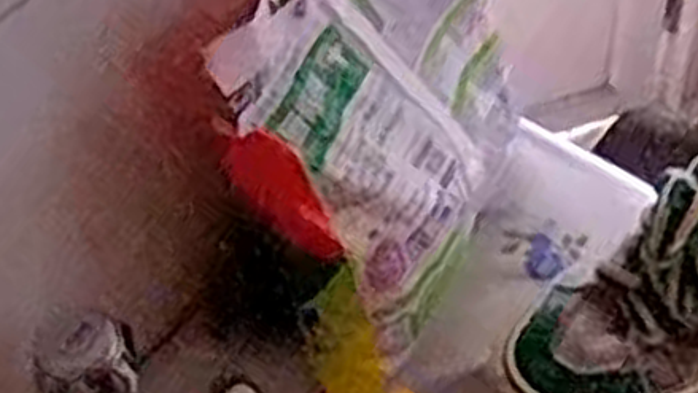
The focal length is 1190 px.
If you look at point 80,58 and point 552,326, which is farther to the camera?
point 552,326

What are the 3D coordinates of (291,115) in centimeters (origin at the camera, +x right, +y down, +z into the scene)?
(-2.5, -3.5, 51.4)

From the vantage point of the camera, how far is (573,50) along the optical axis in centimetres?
154.3

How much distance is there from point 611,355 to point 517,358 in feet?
0.147

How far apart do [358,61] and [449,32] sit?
0.087 metres

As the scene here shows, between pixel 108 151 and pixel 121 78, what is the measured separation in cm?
3.5

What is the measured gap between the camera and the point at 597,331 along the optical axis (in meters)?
0.574

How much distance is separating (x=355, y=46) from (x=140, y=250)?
139mm

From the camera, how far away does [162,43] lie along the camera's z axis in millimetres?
533

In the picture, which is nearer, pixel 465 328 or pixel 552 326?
pixel 552 326

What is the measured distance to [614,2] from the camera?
148.0cm

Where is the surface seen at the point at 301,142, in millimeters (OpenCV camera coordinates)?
(-21, -23, 513)

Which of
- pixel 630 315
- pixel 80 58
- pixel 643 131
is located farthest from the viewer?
pixel 643 131

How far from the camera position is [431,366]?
2.041ft

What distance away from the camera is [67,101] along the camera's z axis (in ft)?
1.733

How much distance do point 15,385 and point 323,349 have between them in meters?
0.146

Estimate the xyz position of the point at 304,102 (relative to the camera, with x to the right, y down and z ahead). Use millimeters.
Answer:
(-20, -41, 523)

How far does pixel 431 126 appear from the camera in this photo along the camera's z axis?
0.577 m

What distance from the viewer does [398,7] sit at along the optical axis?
593 mm

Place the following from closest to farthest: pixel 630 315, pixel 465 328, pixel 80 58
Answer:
1. pixel 80 58
2. pixel 630 315
3. pixel 465 328

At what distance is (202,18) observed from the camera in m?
0.533

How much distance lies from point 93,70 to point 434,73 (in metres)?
0.179

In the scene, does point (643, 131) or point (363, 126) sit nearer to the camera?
point (363, 126)
